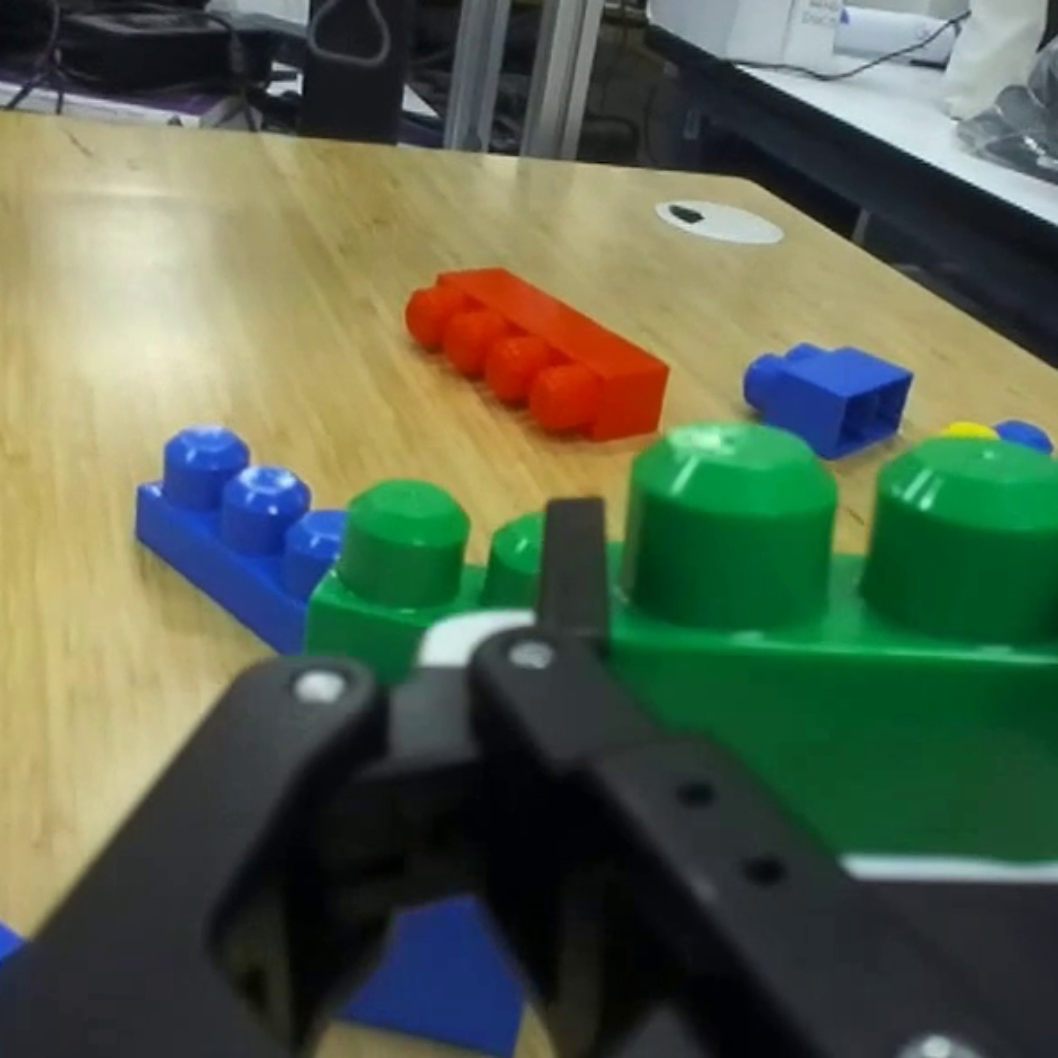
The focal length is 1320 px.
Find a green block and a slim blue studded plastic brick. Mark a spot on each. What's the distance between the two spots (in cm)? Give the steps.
Green block: at (893, 669), depth: about 15.9 cm
Slim blue studded plastic brick: at (230, 525), depth: about 39.4 cm
Gap across the image: about 15.2 cm
Depth gap = 39.4 - 15.9 = 23.5 cm
Straight-line distance = sqrt(gap across the image^2 + depth gap^2) = sqrt(15.2^2 + 23.5^2) = 28.0 cm
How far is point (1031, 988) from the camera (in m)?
0.086
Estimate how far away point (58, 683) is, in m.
0.354
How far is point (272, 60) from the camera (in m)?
1.096
